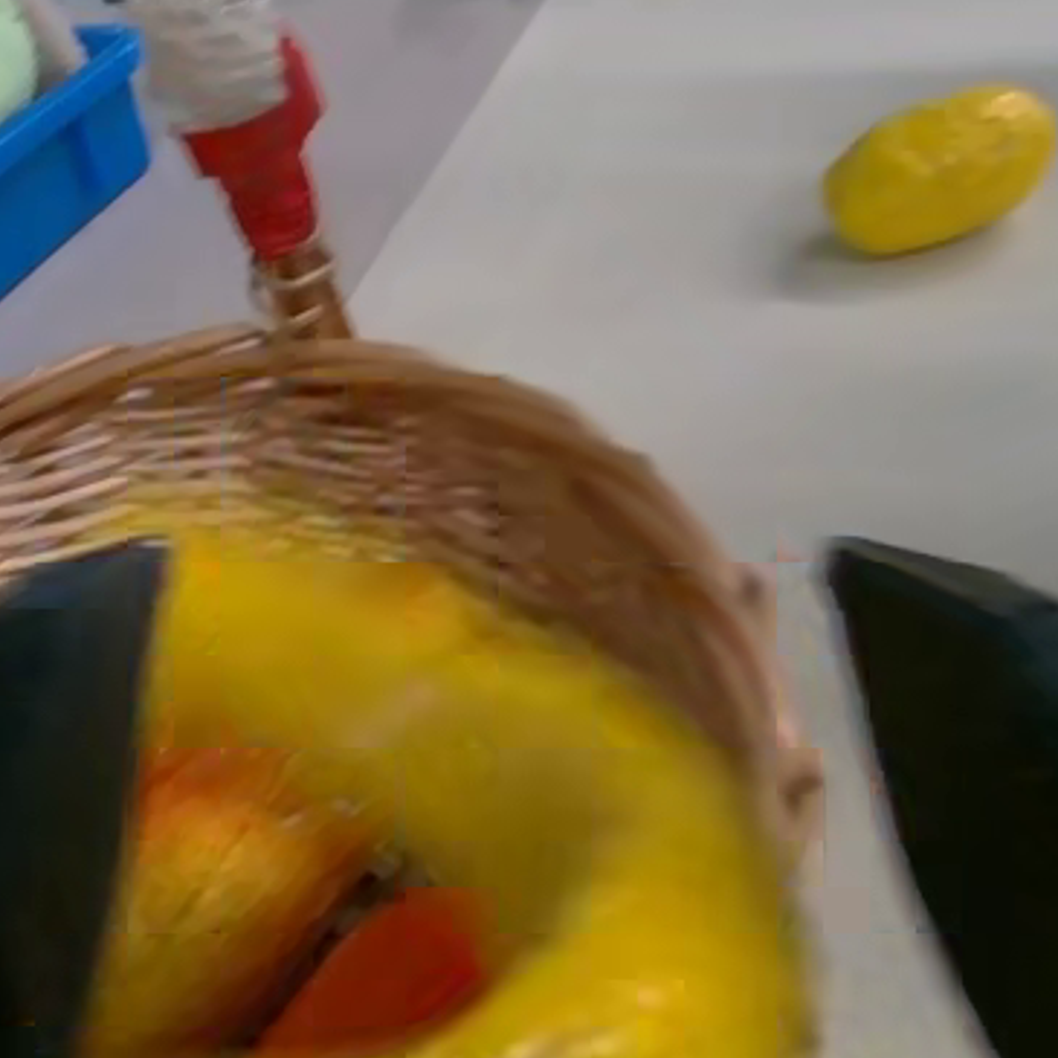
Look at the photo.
With the gripper opened to 93mm, will the fruit near (943, 166) fit between the fingers? Return JSON.
=> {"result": true}
Distance of the fruit near (943, 166) from the lens? [mm] Return JSON.
=> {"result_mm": 359}
What's the biggest dimension of the fruit near (943, 166)? [mm] Return JSON.
=> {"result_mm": 74}
